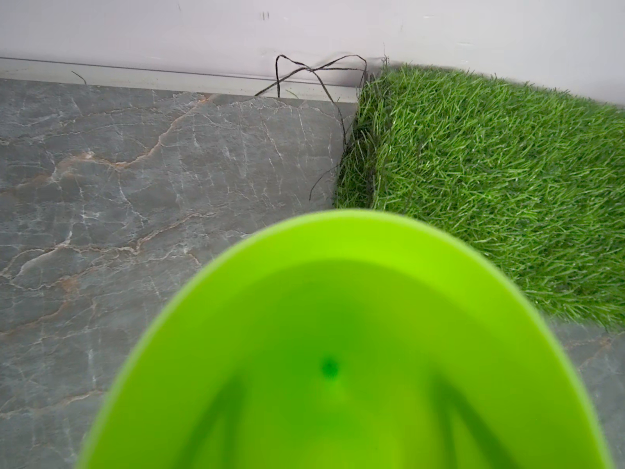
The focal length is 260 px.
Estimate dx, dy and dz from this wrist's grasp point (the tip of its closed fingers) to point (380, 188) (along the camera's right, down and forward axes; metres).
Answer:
(0.036, -0.077, 0.070)

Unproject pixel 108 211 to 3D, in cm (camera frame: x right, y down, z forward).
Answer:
(-15.3, -1.6, 21.2)

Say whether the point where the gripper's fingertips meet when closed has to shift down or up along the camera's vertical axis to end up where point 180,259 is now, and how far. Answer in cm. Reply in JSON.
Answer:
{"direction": "up", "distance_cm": 3.2}

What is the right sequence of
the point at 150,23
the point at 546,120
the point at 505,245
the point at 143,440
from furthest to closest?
the point at 150,23
the point at 546,120
the point at 505,245
the point at 143,440

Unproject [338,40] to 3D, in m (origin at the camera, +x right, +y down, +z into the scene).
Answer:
(0.024, -0.157, 0.225)

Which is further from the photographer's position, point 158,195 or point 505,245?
point 158,195

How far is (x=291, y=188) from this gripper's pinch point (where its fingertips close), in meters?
0.15

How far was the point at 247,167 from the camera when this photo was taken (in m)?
0.23

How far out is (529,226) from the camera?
0.584 ft

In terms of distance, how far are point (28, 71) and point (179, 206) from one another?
0.17 metres

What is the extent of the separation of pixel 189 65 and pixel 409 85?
0.20m

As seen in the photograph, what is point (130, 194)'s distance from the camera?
21.5 centimetres

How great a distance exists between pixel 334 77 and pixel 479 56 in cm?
13.7

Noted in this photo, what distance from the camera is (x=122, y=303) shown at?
19.8cm

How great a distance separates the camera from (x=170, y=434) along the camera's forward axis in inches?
2.63

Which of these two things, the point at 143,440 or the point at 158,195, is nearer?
the point at 143,440

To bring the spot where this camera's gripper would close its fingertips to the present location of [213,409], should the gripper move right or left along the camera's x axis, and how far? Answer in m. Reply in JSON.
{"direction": "left", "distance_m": 0.037}

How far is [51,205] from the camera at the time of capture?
0.21 meters

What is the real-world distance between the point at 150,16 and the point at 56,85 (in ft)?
0.32

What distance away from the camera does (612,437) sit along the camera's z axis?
18.9 cm

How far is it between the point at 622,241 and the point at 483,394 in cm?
22.2

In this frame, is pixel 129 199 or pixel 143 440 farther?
pixel 129 199

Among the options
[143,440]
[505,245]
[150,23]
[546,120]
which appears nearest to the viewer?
[143,440]

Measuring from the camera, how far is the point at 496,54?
0.756 feet

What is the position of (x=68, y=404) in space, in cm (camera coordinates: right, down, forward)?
(-15.6, 10.2, 18.3)

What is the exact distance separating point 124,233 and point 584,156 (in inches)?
14.26

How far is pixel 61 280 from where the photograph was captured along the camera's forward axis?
0.20 metres
